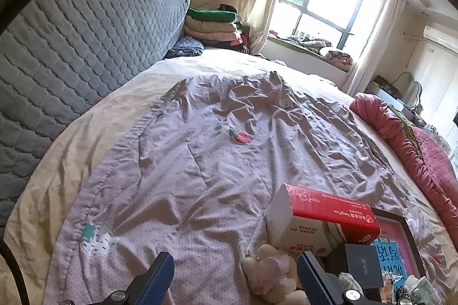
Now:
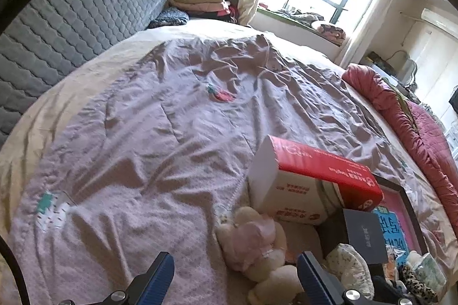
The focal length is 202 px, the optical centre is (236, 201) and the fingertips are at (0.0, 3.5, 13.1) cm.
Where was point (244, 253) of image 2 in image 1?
[264, 281]
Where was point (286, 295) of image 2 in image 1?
out of view
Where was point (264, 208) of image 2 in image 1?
[280, 244]
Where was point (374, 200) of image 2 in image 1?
[372, 235]
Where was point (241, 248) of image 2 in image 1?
[262, 277]
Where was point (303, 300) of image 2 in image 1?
out of view
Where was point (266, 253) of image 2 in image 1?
[282, 281]
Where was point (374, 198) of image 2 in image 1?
[373, 233]
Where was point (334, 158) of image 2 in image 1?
[339, 200]
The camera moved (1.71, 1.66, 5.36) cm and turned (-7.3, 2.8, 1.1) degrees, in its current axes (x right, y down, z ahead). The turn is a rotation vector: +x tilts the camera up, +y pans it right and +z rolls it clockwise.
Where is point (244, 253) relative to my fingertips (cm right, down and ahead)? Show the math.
Match in image 1: (264, 281)
Lens distortion: too large to triangulate
Depth by eye ≈ 19.0 cm
Right of the camera = (x - centre x) * depth / focal length = (244 - 236) * 19.0 / 202 = 0.8 cm
Down from the camera = (y - centre y) * depth / focal length = (253 - 201) * 19.0 / 202 = 4.9 cm
From the fingertips = (right, down, depth) - fingertips = (0.8, 4.9, 19.0) - (0.0, 3.5, 13.1) = (0.8, 1.4, 5.9) cm
Between the fingers? no
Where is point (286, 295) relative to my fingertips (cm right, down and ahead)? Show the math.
Match in image 1: out of view, so can't triangulate
Depth by eye ≈ 17.6 cm
Right of the camera ≈ 4.8 cm
Down from the camera ≈ 9.1 cm
From the fingertips = (right, down, depth) - fingertips = (4.8, 9.1, 17.6) - (0.0, 3.5, 13.1) = (4.8, 5.6, 4.5) cm
Between the fingers? no
